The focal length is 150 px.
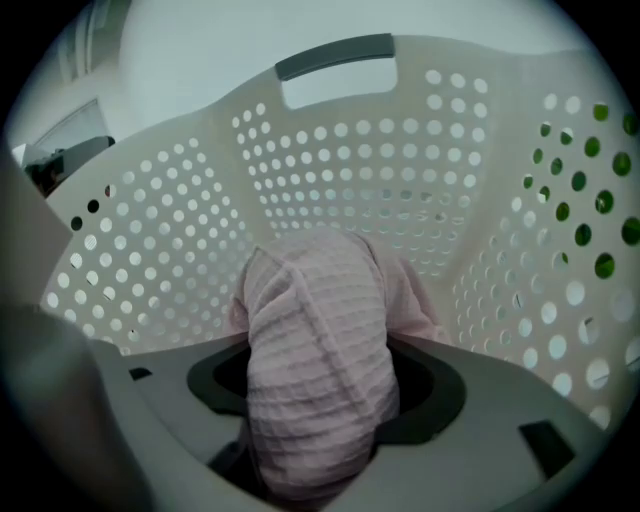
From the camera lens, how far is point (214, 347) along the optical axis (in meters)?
0.05

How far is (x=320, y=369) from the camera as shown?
46 millimetres

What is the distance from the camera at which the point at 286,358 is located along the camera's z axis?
0.164ft

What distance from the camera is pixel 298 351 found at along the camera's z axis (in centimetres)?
5.1

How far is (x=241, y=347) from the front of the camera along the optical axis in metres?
0.06

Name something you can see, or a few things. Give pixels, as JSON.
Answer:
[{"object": "basket wall", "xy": [340, 171]}, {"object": "pink laundry", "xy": [320, 329]}]
